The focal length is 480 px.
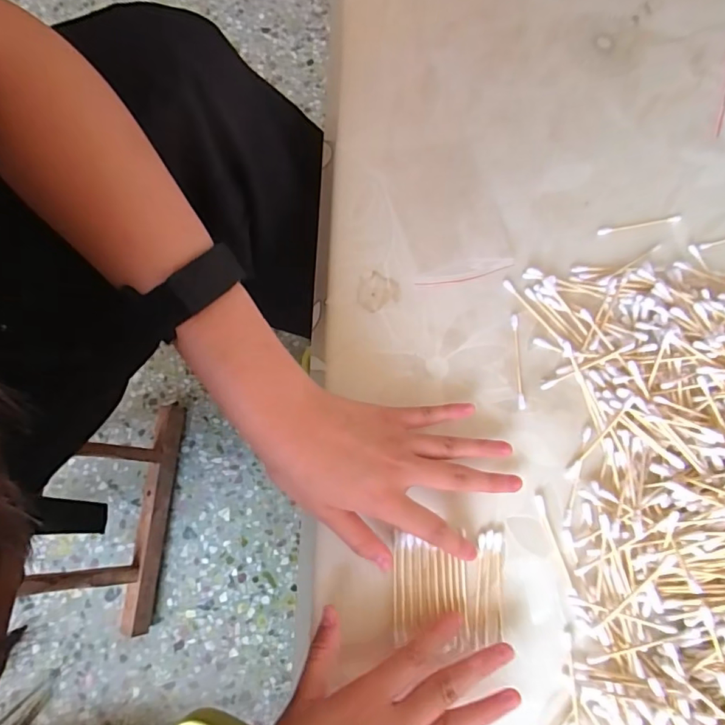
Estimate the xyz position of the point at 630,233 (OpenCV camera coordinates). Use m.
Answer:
(0.209, -0.101, 0.374)

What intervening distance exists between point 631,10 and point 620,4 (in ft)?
0.03

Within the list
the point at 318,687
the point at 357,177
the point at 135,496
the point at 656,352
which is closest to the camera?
the point at 318,687

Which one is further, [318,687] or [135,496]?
[135,496]

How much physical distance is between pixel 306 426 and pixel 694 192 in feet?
1.21

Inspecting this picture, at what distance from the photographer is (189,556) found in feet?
2.23

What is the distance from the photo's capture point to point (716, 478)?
308 millimetres

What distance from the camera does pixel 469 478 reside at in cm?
29.8

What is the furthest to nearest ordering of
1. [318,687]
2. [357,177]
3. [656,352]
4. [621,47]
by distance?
[621,47] → [357,177] → [656,352] → [318,687]

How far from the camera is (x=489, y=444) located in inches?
12.29

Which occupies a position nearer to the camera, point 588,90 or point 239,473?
point 588,90

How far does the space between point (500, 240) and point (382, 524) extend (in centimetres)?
22.4

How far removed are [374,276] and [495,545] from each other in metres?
0.20

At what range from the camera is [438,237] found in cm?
36.3

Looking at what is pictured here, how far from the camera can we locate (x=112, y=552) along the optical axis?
676 mm

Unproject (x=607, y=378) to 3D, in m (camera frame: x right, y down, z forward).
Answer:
(0.173, 0.011, 0.338)

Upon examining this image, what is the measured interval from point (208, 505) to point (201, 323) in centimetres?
53.0

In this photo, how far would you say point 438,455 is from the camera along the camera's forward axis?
0.30 meters

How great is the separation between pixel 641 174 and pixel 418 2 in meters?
0.25

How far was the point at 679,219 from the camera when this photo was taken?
37.8 cm

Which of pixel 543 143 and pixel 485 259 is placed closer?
pixel 485 259

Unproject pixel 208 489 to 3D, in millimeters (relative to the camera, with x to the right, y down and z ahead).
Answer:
(-227, 186, 704)

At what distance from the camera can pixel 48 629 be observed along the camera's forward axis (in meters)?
0.64
